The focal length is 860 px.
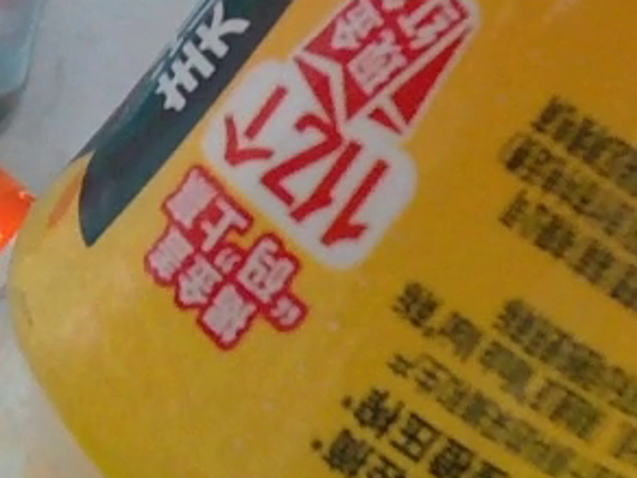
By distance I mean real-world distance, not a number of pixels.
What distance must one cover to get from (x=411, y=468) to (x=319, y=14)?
0.095 ft

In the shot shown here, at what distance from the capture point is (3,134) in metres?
0.585

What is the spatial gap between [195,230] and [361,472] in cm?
1.8

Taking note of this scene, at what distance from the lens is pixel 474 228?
54mm

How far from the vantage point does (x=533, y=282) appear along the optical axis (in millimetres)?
55

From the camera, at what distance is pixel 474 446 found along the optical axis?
0.056m

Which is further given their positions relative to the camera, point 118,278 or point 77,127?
point 77,127

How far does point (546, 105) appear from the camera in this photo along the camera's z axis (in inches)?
2.08

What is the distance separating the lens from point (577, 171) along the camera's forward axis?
2.12 inches

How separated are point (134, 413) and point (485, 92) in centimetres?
3.1

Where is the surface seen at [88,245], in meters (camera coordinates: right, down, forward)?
(-0.017, 0.001, 0.061)

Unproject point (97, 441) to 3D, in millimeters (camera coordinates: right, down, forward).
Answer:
(-15, 14, 58)

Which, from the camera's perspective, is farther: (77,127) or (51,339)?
(77,127)

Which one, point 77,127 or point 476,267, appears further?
point 77,127

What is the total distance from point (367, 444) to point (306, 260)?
0.012 m

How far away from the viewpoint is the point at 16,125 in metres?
0.595

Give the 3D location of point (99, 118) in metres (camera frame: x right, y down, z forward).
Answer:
(-0.165, -0.090, 0.628)

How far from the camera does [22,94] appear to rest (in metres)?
0.606

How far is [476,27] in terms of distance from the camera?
0.052 meters
